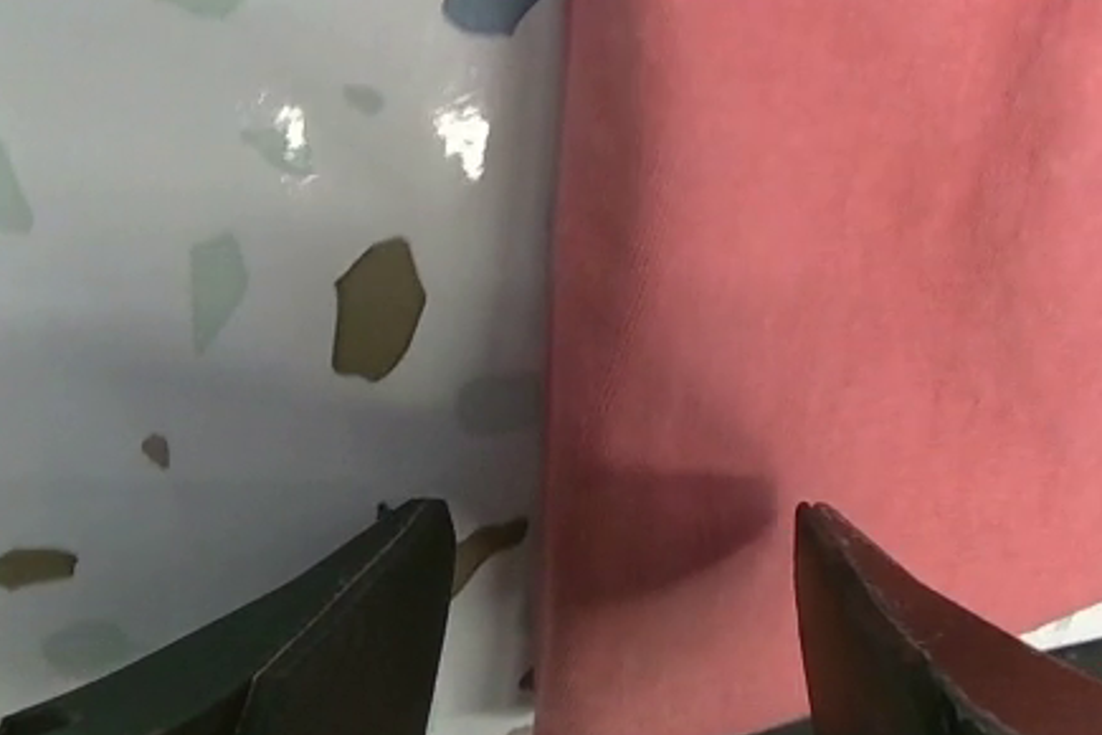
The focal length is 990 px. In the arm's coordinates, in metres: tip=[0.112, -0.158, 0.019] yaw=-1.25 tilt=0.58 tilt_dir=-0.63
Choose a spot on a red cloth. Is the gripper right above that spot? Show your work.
Red cloth: at (1019, 74)
Spot straight below the gripper: (618, 518)
Gap right in the picture ≈ 0.070 m
Gap up in the picture ≈ 0.059 m
Picture right, in the arm's axes = (cos(yaw), sin(yaw)) = (cos(-1.25), sin(-1.25)) = (0.315, -0.949)
Picture up, in the arm's axes = (-sin(yaw), cos(yaw)) = (0.949, 0.315)
Move = gap right * picture right + gap up * picture up = 0.070 * (0.315, -0.949) + 0.059 * (0.949, 0.315) = (0.078, -0.048) m
Target = tip + move = (0.112, -0.158) + (0.078, -0.048) = (0.190, -0.206) m
Distance to move = sqrt(0.078^2 + (-0.048)^2) = 0.092 m
Lined up (within 0.02 m)? 0.092 >= 0.02, so no
